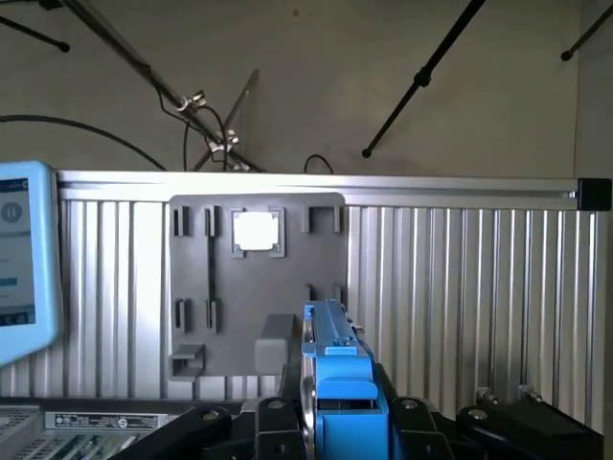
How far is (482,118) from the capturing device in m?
1.309

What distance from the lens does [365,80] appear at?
1.305 m

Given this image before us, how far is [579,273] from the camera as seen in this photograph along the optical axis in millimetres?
457

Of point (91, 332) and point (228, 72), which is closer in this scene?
point (91, 332)

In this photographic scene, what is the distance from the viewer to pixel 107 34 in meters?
0.386

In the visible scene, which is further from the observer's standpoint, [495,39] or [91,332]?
[495,39]

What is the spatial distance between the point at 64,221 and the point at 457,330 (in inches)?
19.51

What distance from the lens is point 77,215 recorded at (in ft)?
1.488

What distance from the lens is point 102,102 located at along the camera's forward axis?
1300mm

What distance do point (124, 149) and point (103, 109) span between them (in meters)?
0.152

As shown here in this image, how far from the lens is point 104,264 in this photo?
0.455m

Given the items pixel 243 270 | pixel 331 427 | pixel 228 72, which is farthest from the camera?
pixel 228 72

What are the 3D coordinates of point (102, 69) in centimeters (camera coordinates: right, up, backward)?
(-70.9, 57.6, -130.3)

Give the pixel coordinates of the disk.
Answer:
(307, 393)

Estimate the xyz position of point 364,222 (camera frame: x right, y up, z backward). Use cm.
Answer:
(7.1, 1.4, -45.9)

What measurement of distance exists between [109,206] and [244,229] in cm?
17.1

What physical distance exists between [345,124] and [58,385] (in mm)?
1109

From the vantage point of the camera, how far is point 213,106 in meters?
1.297
